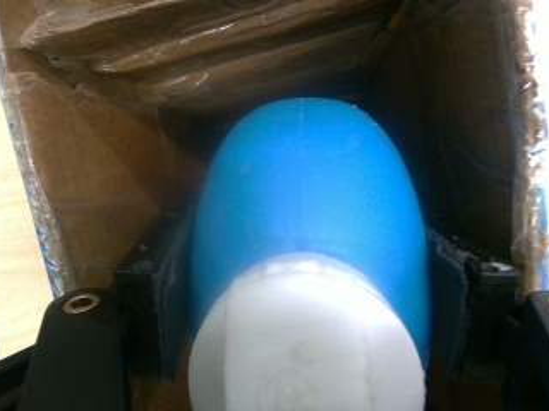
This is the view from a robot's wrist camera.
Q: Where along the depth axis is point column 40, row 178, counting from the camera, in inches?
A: 3.2 in
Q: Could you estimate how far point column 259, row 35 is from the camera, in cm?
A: 11.1 cm
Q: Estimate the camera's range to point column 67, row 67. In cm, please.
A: 9.9 cm
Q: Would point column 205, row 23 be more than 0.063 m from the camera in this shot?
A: Yep
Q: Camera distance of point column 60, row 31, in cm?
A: 8.2 cm
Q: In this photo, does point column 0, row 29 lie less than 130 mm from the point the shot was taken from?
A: Yep
